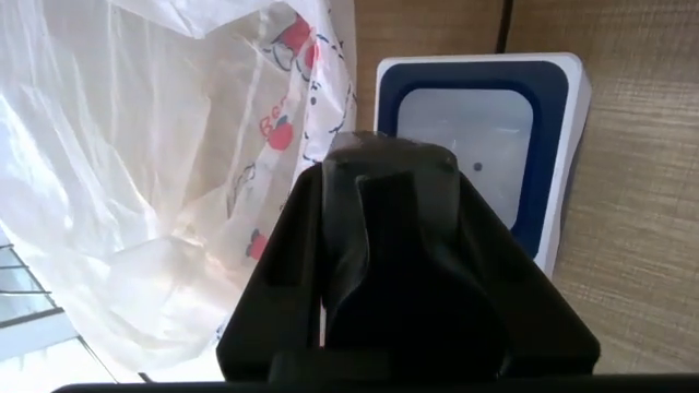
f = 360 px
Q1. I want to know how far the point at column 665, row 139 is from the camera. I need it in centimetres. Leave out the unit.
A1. 16

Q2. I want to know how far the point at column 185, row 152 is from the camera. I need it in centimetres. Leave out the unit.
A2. 35

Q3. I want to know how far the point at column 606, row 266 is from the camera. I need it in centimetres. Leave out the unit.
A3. 17

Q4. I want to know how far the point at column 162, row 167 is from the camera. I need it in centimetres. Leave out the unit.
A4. 34

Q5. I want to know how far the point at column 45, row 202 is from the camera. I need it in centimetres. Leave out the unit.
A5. 23

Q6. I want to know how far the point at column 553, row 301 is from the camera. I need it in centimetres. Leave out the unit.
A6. 8

